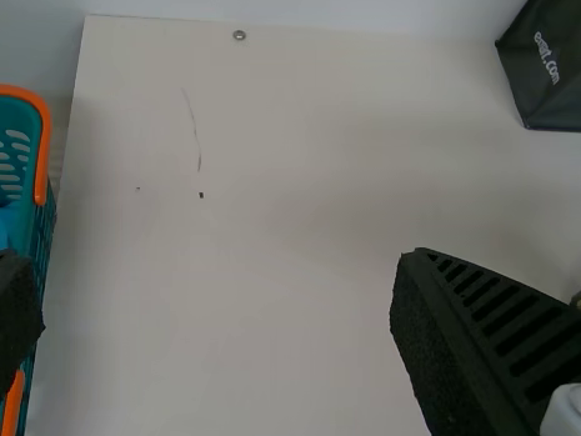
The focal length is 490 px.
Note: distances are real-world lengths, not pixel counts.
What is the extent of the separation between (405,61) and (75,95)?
0.363 m

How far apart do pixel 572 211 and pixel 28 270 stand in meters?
0.537

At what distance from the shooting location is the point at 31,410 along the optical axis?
34.2 centimetres

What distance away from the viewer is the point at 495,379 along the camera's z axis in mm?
78

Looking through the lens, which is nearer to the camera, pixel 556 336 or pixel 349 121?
pixel 556 336

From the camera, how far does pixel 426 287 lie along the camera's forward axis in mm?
100

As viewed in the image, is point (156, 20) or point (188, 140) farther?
point (156, 20)

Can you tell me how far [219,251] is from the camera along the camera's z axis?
1.393 ft

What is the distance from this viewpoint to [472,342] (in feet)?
0.280

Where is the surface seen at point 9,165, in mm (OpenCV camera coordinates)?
(-290, -54, 478)

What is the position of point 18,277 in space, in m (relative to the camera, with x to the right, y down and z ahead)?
(-0.058, 0.013, 0.099)

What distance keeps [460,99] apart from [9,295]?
545 millimetres

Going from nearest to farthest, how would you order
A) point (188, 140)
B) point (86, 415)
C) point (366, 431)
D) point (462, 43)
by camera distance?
point (86, 415) < point (366, 431) < point (188, 140) < point (462, 43)

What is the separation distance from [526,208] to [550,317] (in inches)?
18.24

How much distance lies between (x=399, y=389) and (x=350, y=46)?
1.219 feet

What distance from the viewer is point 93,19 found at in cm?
51.3

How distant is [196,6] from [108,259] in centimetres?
29.4

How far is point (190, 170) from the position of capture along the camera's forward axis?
455 millimetres

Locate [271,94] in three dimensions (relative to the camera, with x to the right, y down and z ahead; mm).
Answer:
(-20, -130, 513)

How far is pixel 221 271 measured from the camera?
1.370 ft

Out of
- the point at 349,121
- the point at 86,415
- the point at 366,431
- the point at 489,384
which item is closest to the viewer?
the point at 489,384

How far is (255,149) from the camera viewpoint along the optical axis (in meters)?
0.479

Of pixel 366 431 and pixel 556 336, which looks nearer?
pixel 556 336
